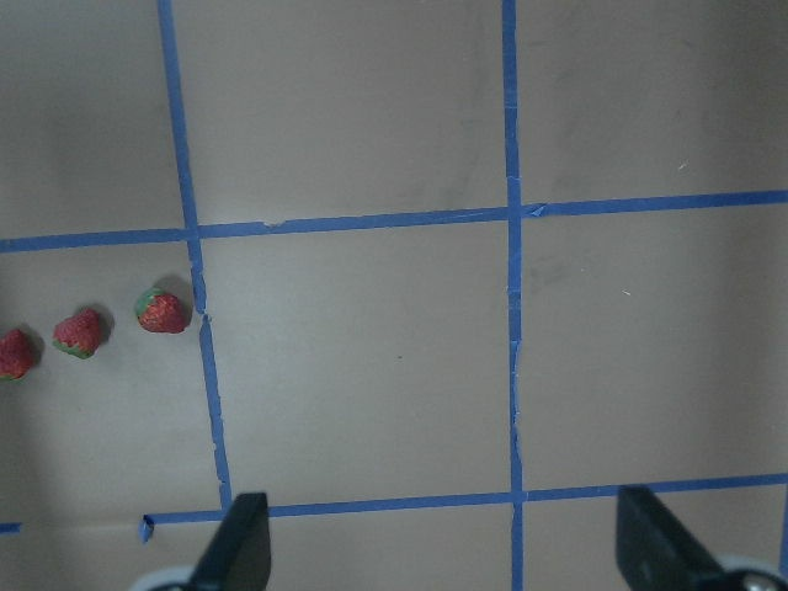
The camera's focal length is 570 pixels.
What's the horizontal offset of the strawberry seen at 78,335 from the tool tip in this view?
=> 24.5 cm left
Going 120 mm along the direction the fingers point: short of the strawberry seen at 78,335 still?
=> yes
